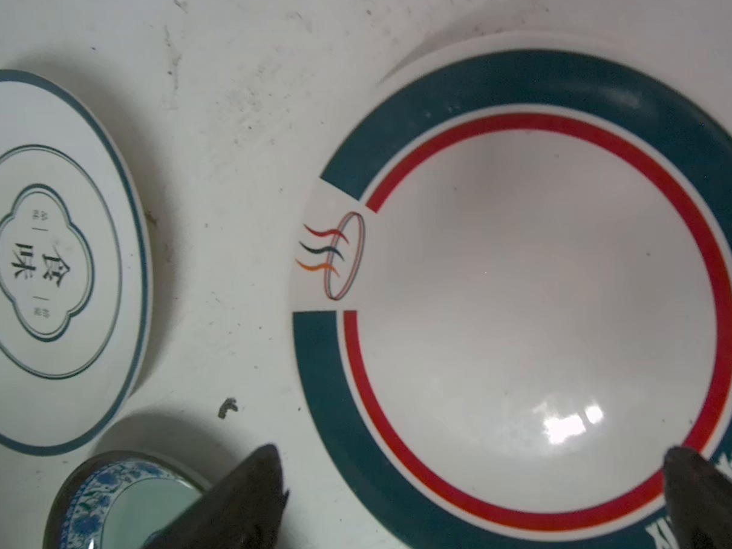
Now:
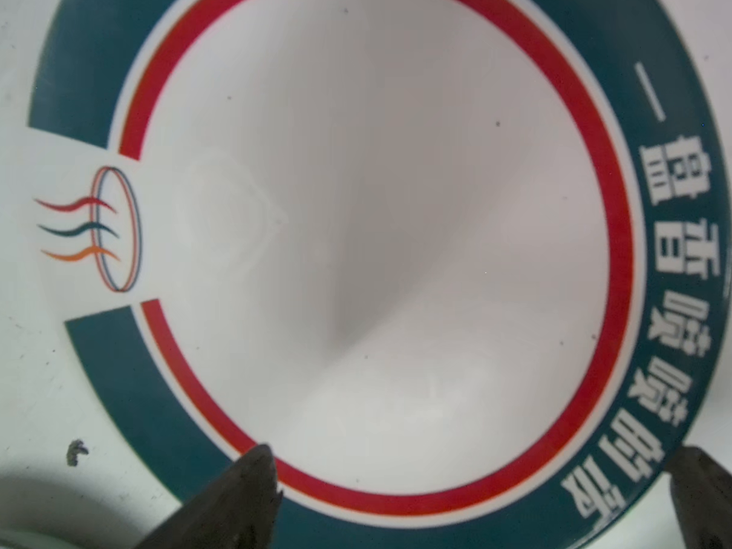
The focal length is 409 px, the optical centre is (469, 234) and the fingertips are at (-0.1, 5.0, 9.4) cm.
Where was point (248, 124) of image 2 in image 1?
[465, 210]
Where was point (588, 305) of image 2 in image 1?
[691, 397]
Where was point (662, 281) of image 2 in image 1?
out of view
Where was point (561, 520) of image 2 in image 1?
out of view
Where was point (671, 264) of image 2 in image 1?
out of view
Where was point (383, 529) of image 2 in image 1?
[489, 533]
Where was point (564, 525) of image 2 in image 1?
out of view
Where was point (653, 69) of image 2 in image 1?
out of view
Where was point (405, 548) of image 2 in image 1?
out of view
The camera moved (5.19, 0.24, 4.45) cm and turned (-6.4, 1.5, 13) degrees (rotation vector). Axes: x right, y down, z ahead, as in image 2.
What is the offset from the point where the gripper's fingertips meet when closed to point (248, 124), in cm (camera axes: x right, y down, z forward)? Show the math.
Match in image 1: (465, 210)
Lens distortion: small
Without the rotation = (465, 210) rotated by (6.4, -1.5, -13) degrees = (444, 167)
Shift in x = 444 − 248 = 196 px
Pixels from centre = 444 − 469 = -25 px
Depth = (focal length × move right − pixels from centre × move ahead) / shift = (409 × 5.19 − (-25) × 4.45) / 196 = (2122.71 − (-111.25)) / 196 = 2233.96 / 196 = 11.4 cm
Right of the camera ≈ -6.2 cm
Down from the camera ≈ -2.9 cm
From the fingertips = (right, down, depth) − fingertips = (-6.2, -2.9, 11.4) − (-0.1, 5.0, 9.4) = (-6.1, -7.9, 2.0) cm
Between the fingers? no
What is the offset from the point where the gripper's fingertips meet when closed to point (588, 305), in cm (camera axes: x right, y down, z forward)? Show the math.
Match in image 1: (691, 397)
Lens distortion: small
Without the rotation = (691, 397) rotated by (6.4, -1.5, -13) degrees = (695, 295)
Shift in x = 695 − 588 = 107 px
Pixels from centre = 695 − 469 = 226 px
Depth = (focal length × move right − pixels from centre × move ahead) / shift = (409 × 5.19 − 226 × 4.45) / 107 = (2122.71 − 1005.7) / 107 = 1117.01 / 107 = 10.4 cm
Right of the camera = (x − centre x) × depth / focal length = (588 − 469) × 10.4 / 409 = 3.0 cm
Down from the camera = (y − centre y) × depth / focal length = (305 − 234) × 10.4 / 409 = 1.8 cm
From the fingertips = (right, down, depth) − fingertips = (3.0, 1.8, 10.4) − (-0.1, 5.0, 9.4) = (3.1, -3.2, 1.0) cm
Between the fingers? no
